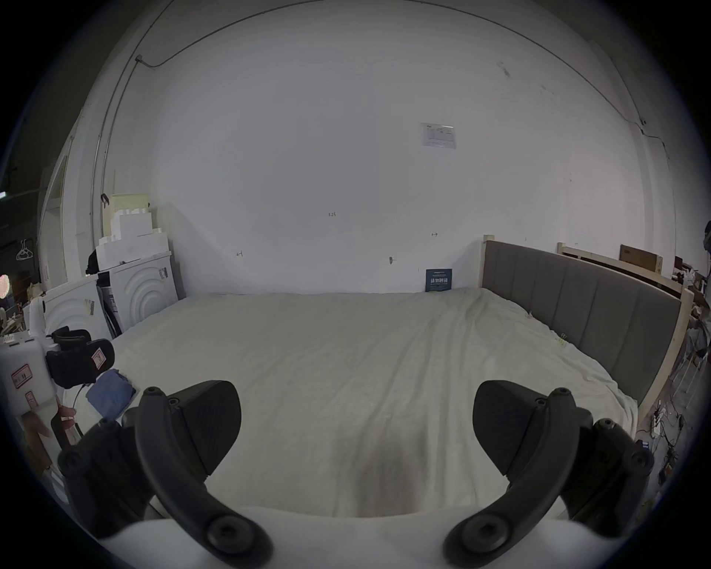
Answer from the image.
[INFO] the spot at pixel (x=429, y=274) depth value: 1250 millimeters
[INFO] estimated depth of the spot at pixel (x=400, y=172): 1098 millimeters
[INFO] 3D dist the spot at pixel (x=323, y=101) to the spot at pixel (x=288, y=303): 1252 millimeters
